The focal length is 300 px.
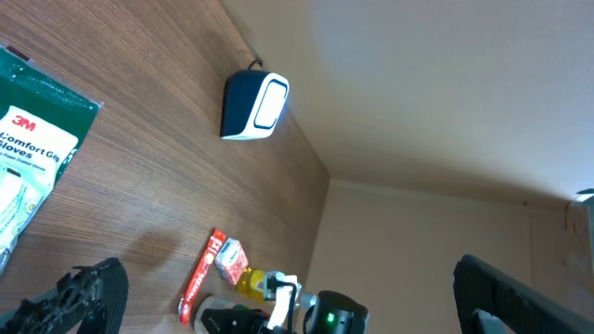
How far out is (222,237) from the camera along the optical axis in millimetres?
544

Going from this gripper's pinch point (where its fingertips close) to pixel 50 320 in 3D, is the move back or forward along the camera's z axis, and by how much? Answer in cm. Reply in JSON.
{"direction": "back", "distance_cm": 3.4}

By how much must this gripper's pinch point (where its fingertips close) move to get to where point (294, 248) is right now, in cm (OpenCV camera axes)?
(-0.7, 20.6, 79.9)

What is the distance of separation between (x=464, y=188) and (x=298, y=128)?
534mm

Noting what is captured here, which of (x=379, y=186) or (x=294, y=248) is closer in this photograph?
(x=294, y=248)

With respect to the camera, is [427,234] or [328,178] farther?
[328,178]

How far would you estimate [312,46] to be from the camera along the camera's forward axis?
0.52 m

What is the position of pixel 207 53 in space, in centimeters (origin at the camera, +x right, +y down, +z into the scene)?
(-13.8, -17.5, 45.8)

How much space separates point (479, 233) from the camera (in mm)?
930

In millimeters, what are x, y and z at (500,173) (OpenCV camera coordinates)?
(511, 16, 750)

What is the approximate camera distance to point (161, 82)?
1.272ft

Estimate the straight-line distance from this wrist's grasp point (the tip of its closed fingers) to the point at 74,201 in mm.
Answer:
311

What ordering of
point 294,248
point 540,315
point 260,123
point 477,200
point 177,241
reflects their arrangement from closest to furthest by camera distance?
point 540,315, point 177,241, point 260,123, point 294,248, point 477,200

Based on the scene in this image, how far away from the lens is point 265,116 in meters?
0.51

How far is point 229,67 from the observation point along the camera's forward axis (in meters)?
0.51

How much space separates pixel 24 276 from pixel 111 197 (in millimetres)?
103

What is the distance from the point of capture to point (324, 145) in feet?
2.95

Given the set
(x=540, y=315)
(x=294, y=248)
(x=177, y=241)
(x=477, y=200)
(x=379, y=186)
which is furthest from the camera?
(x=379, y=186)

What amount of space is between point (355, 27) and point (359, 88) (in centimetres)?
15.5

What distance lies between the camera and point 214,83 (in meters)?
0.48

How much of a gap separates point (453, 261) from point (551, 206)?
1.028 feet

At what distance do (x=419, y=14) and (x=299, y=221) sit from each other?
0.64m

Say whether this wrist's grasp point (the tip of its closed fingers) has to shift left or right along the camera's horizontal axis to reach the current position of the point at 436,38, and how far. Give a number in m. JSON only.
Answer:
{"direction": "right", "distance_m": 0.199}

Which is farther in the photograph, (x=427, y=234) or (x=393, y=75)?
(x=427, y=234)

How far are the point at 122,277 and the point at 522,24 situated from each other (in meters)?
0.49

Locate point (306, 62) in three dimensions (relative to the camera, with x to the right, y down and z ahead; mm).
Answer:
(17, -196, 561)

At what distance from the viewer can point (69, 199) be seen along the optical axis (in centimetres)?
30.1
